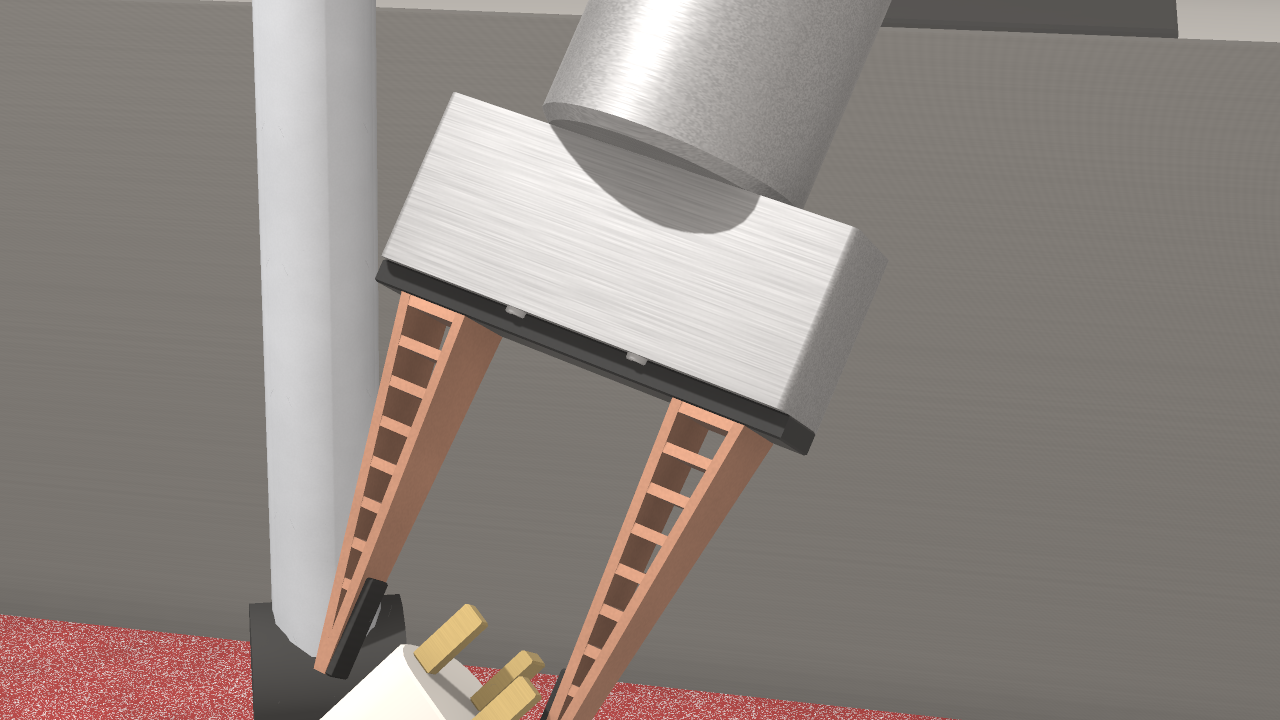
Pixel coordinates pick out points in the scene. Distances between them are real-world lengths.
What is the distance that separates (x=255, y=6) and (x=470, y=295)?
0.382 m

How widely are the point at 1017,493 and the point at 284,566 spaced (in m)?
0.548

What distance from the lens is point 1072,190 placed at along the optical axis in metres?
1.273

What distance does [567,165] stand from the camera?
1.654 feet

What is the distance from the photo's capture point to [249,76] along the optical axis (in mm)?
1376

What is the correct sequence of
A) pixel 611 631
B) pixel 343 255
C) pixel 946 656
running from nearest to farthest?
pixel 611 631 < pixel 343 255 < pixel 946 656

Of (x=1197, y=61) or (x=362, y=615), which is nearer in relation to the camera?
(x=362, y=615)

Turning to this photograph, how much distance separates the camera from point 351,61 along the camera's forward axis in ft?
2.806

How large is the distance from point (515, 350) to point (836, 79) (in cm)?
90.0

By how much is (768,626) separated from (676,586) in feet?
2.994

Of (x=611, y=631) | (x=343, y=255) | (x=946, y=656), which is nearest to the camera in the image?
(x=611, y=631)

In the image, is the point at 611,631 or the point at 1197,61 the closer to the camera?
the point at 611,631

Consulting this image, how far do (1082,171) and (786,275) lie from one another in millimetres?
830

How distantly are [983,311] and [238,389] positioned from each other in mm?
504

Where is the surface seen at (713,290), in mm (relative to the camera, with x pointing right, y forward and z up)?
(17, 483, 16)

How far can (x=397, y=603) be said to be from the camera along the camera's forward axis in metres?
0.989

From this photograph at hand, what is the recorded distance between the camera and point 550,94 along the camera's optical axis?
50.1 centimetres

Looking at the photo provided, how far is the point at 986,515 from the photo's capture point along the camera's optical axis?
1338mm

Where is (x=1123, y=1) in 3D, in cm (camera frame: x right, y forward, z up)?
(51.7, 226.8, 38.4)

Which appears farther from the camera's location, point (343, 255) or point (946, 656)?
point (946, 656)

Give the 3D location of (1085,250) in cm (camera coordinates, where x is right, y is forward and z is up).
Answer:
(26.9, 128.0, 6.6)

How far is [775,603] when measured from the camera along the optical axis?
4.550 feet

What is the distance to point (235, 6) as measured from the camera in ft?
4.480
